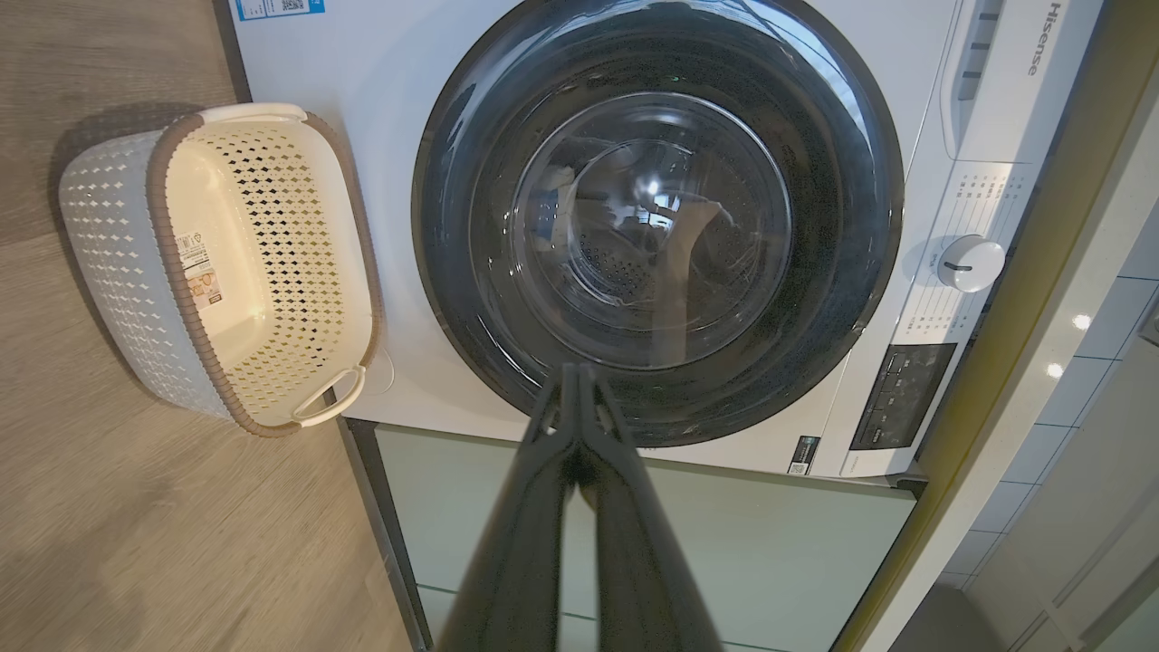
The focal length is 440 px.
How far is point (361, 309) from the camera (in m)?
0.54
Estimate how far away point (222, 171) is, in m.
0.47
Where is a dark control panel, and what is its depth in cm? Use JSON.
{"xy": [905, 393], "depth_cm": 48.0}
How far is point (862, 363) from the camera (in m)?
0.47
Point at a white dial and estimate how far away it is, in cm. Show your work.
Position in the image: (972, 263)
Edge pixels: (958, 290), (983, 237)
Apparent span = √((983 − 958)² + (290 − 237)²) = 59 px
Physical span ≈ 5.3 cm
Distance from the camera = focal length × physical span ÷ apparent span = 440 × 5.3 ÷ 59 = 39.5 cm
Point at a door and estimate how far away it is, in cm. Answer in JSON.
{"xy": [843, 180], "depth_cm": 38.0}
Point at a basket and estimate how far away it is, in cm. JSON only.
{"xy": [118, 235], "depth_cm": 31.4}
